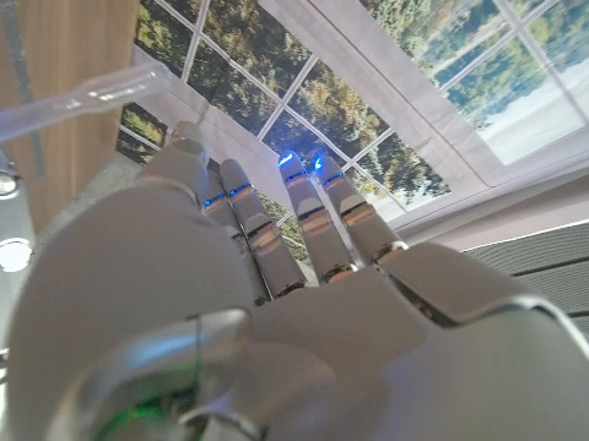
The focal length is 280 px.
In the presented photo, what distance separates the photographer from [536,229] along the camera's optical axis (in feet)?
1.926

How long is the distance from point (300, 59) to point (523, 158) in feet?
1.439

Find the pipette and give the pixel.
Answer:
[38,112]

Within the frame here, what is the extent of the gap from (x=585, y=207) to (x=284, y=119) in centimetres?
59.4

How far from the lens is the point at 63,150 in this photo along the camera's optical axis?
53.7 centimetres

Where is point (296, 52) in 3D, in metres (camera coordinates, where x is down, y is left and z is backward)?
(-0.275, -0.003, -0.493)

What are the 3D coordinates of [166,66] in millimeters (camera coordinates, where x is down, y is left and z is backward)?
(-301, 274, -584)

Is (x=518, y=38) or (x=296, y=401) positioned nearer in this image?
(x=296, y=401)

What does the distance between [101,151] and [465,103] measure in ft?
2.741

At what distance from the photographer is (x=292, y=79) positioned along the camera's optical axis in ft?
1.739

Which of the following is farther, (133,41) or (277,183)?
(277,183)

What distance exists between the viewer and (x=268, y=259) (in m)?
0.119

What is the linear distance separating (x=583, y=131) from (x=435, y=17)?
0.298 meters

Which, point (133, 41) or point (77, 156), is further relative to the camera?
point (77, 156)

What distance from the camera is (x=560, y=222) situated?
557 mm

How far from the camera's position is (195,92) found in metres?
0.612

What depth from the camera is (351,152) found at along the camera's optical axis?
0.615m

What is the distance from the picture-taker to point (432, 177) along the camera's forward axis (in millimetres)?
598
